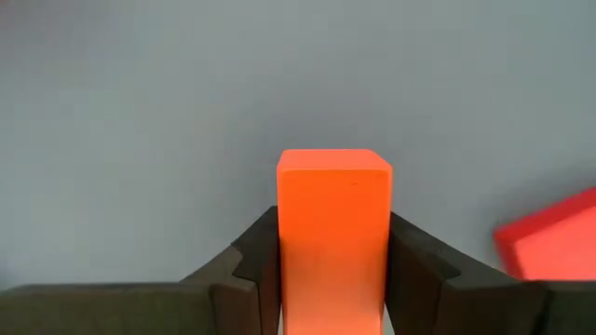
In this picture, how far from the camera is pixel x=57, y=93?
I'd estimate 12.7 centimetres.
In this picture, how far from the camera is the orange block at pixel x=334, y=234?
I'd estimate 8.9 centimetres.
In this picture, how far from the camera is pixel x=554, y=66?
I'd estimate 13.7 centimetres.
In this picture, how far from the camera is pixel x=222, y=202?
I'd estimate 13.8 centimetres.
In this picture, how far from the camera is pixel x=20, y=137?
I'd estimate 12.9 centimetres.
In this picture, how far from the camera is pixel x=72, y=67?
I'd estimate 12.6 centimetres.
